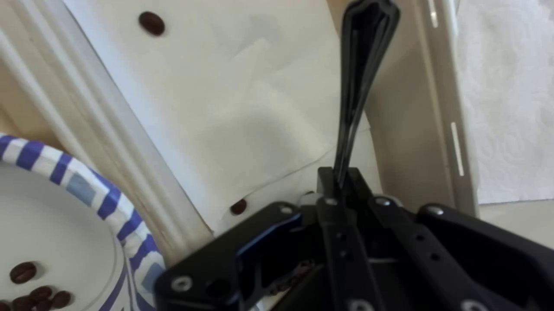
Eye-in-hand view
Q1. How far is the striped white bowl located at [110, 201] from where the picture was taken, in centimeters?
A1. 12.9

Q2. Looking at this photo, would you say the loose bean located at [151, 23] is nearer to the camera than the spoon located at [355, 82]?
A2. no

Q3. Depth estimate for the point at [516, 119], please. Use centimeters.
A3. 23.0

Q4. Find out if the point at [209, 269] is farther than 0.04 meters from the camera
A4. yes

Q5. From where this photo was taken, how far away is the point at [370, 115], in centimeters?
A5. 20.4

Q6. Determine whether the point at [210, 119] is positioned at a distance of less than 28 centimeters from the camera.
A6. yes

